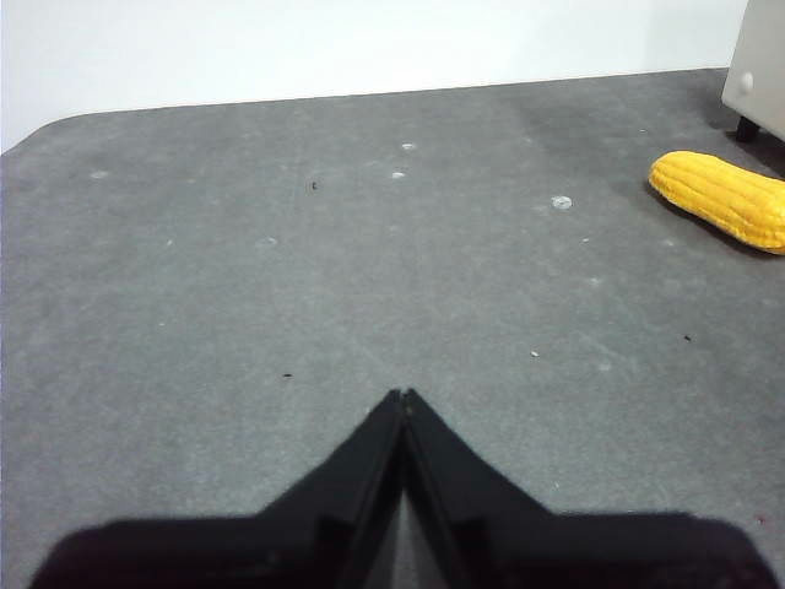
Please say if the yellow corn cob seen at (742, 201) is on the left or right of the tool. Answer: right
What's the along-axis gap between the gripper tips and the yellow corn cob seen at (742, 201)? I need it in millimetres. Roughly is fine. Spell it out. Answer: two hundred fifty-five millimetres
